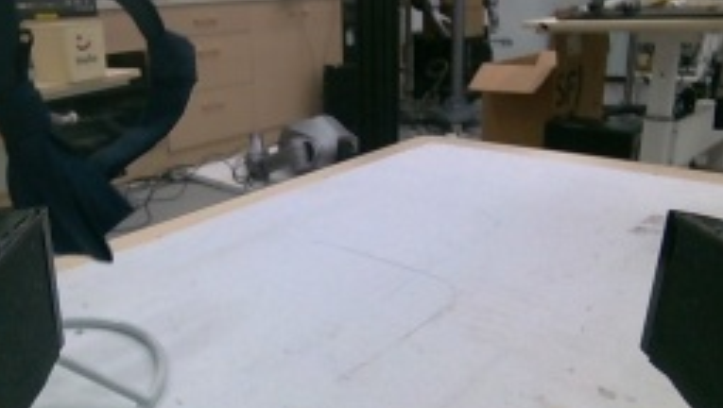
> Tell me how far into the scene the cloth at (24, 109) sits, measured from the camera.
19.8 centimeters.
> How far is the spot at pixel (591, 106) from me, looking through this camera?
261.6 centimeters.
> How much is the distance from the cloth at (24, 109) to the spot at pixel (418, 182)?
45.6 centimeters.
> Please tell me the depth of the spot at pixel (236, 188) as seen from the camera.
267.5 centimeters.
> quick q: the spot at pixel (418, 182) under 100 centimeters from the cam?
Yes.
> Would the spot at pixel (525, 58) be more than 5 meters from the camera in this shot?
No.
